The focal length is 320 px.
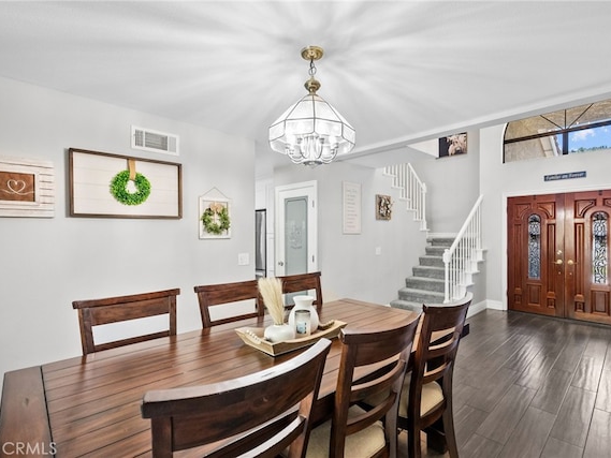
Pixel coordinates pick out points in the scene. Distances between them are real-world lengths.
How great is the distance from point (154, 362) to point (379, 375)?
1035 millimetres

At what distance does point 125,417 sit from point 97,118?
8.20 ft

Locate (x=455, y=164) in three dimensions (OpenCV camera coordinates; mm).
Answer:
(3190, -1364, 6648)

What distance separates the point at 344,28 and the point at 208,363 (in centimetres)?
182

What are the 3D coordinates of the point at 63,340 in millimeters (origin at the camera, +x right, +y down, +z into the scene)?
(-1848, 856, 2488)

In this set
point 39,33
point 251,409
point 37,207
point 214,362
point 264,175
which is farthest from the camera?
point 264,175

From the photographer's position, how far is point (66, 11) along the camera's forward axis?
1.60 m

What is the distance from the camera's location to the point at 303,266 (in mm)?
4686

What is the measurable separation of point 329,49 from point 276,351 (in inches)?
67.6

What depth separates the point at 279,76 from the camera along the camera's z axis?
2.24 metres

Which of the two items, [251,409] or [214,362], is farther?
[214,362]

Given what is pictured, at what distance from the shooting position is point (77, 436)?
0.96m

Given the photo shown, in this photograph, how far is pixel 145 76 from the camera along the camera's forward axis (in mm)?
2269

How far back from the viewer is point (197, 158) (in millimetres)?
3273

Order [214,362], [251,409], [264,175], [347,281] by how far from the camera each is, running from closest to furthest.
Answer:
[251,409]
[214,362]
[347,281]
[264,175]

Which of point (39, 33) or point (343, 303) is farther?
point (343, 303)

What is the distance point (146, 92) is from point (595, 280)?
6.27m

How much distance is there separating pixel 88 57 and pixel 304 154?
1473mm

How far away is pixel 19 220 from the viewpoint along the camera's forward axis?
2.33m

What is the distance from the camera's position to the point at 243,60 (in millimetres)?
2029

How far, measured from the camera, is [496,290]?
566cm

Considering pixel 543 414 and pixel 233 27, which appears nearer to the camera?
pixel 233 27

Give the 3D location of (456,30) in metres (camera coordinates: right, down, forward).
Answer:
(0.82, -1.08, 1.70)
